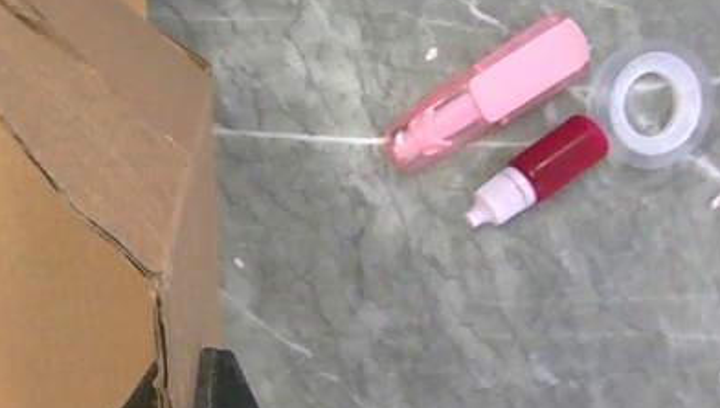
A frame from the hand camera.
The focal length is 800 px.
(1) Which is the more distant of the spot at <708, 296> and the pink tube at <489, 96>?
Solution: The spot at <708, 296>
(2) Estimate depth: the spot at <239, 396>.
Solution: About 0.111 meters
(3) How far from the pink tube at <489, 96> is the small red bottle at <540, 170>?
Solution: About 0.034 meters
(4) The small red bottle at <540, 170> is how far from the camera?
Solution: About 0.316 meters
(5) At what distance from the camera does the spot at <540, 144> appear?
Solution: About 0.319 meters
